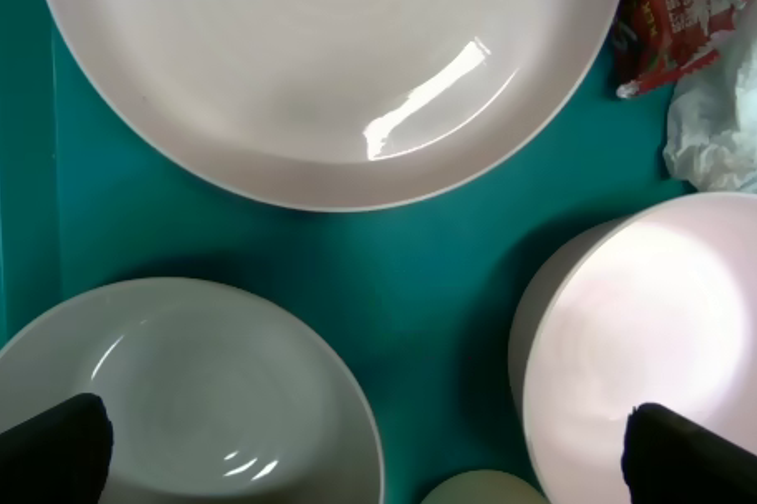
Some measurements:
> the teal tray located at (404, 277) less than 4.8 cm from the end effector fingertips
A. No
B. Yes
A
